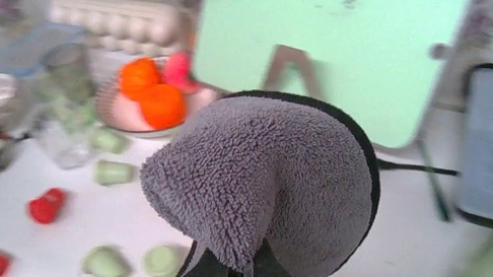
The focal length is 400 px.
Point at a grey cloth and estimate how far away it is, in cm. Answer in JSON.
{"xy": [275, 166], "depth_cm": 12.5}
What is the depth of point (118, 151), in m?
0.579
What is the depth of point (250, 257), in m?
0.108
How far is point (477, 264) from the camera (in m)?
0.355
